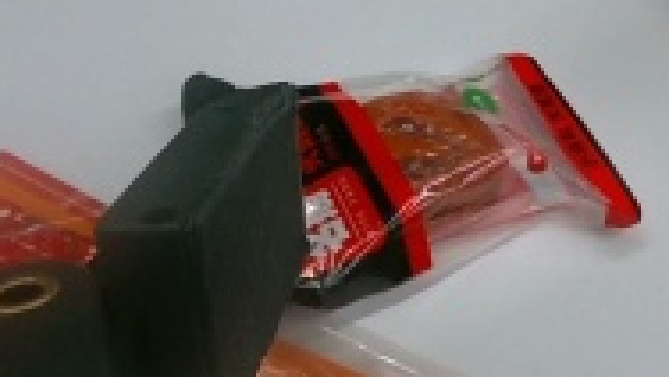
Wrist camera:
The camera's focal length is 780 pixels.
**Question:** Determine the distance from the surface at (x=30, y=183) to the surface at (x=55, y=375). Use cm. Return JSON.
**Answer:** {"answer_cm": 22.6}

**Question:** What's the range from the camera to the surface at (x=517, y=211)? Use cm. Return JSON.
**Answer:** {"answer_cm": 28.0}

**Question:** Is the surface at (x=55, y=375) nearer the camera than the surface at (x=524, y=364), or is it the reverse? Return JSON.
**Answer:** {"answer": "surface at (x=55, y=375)"}

**Question:** Let me know the depth of the surface at (x=354, y=112). Use cm. Return JSON.
**Answer:** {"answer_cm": 30.1}

**Question:** what is distance of the surface at (x=80, y=197) to the camera
Use cm. Return JSON.
**Answer:** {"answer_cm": 28.0}

**Question:** Relative to the camera, is the surface at (x=172, y=69) nearer than the surface at (x=30, y=183)? Return JSON.
**Answer:** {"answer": false}

